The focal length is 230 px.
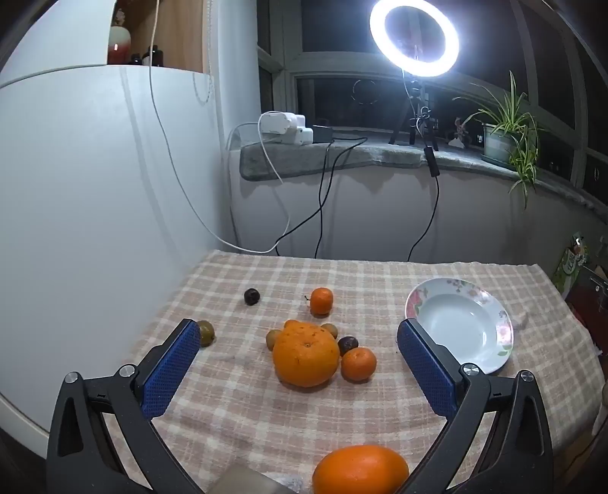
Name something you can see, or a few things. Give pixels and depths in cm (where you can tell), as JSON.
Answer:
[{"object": "green fruit", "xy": [206, 333], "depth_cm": 27.7}, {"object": "white cabinet", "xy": [95, 189]}, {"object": "small tangerine", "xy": [358, 363], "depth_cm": 22.3}, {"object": "empty floral plate", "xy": [461, 323], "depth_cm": 27.2}, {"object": "large orange", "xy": [306, 355], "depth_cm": 21.6}, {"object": "ring light", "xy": [414, 36]}]

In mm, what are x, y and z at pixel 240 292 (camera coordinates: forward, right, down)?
(372, -96, 66)

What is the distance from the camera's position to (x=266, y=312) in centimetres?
33.4

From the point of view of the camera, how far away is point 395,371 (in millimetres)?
236

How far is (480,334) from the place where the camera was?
9.68 inches

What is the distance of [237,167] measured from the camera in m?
0.529

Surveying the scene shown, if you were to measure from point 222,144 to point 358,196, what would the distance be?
1.150 feet

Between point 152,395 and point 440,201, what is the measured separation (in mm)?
610

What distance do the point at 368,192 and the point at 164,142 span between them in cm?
43.9

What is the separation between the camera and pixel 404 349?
3.70 inches

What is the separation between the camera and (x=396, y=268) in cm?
40.4

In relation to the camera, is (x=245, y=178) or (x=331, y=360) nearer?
(x=331, y=360)

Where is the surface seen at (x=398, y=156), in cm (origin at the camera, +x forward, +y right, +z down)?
(44.9, 21.8, -21.1)

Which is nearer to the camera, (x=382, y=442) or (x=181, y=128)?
(x=382, y=442)

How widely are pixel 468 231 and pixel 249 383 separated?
0.619 metres

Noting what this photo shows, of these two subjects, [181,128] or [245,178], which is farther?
[245,178]

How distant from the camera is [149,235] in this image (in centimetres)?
30.8

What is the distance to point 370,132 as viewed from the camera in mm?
1090
